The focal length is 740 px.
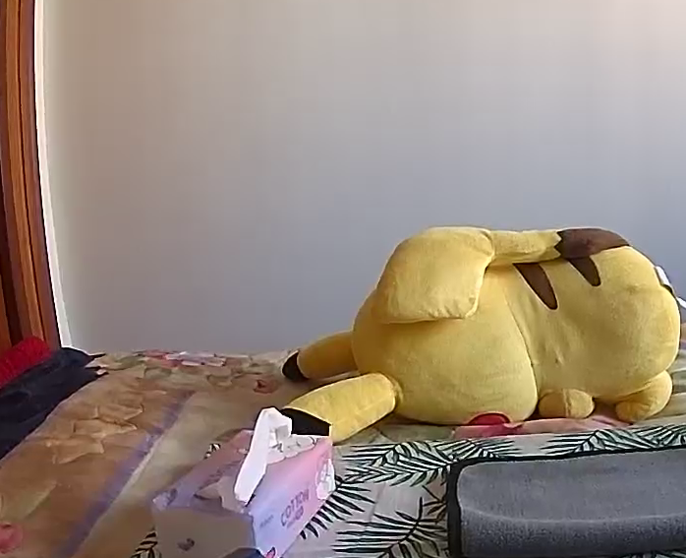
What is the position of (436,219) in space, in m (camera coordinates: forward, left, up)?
(1.817, -0.231, 0.148)

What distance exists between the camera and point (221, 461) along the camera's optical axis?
0.553 m

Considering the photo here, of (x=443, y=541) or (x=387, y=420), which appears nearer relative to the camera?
(x=443, y=541)

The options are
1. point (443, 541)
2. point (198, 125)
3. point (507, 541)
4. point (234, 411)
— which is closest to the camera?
point (507, 541)

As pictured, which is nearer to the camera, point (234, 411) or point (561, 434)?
point (561, 434)

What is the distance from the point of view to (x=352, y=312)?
1891 millimetres

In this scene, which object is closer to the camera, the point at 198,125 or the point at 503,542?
the point at 503,542

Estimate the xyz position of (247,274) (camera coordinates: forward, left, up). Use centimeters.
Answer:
(192.0, 25.3, 1.6)

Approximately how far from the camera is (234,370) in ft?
3.516

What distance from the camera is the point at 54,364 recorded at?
97.3 centimetres

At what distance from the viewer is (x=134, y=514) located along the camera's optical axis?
0.622 meters

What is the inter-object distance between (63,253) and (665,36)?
5.598ft

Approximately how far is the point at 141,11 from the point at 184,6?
127mm

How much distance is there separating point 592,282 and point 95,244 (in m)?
1.537

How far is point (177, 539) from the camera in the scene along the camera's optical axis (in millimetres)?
495

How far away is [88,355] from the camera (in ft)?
3.547

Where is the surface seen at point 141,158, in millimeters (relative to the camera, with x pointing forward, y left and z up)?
(1916, 553, 329)

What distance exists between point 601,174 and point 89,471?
1441mm

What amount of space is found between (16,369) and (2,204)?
22.5 cm

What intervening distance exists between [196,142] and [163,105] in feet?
0.461

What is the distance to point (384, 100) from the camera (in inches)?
70.58

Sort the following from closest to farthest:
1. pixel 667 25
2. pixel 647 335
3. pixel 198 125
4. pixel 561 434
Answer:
pixel 561 434, pixel 647 335, pixel 667 25, pixel 198 125

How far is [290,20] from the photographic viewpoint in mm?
1799
